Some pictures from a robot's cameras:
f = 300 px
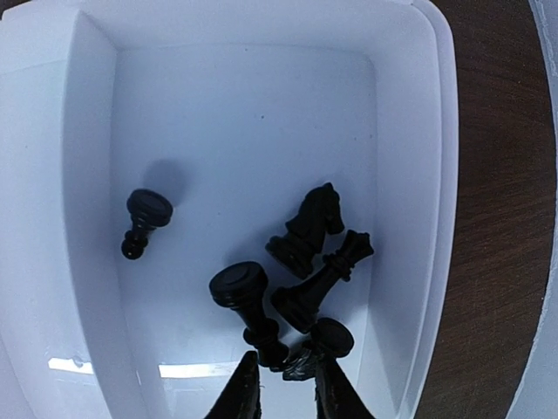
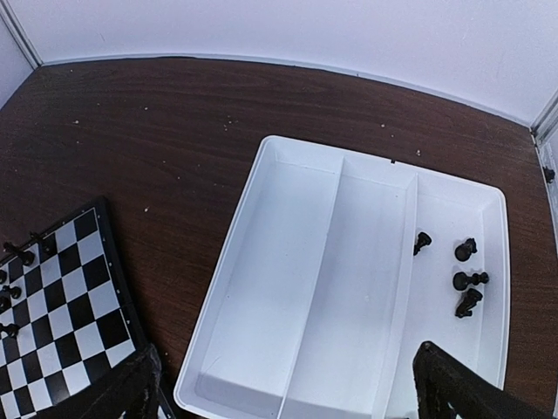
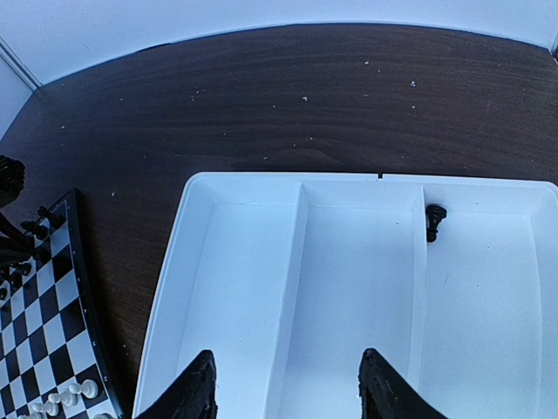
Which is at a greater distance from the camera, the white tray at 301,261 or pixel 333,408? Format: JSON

{"value": "white tray at 301,261"}

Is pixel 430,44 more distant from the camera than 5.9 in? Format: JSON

{"value": true}

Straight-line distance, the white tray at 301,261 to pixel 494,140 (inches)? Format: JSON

{"value_in": 7.9}

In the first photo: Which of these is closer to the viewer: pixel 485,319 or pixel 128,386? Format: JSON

{"value": "pixel 128,386"}

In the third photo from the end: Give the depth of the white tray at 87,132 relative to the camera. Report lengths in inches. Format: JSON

{"value_in": 3.0}

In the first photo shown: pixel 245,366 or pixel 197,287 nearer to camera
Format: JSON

{"value": "pixel 245,366"}

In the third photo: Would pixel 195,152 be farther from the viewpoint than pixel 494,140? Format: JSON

{"value": true}

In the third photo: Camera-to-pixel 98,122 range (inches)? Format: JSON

{"value_in": 14.2}

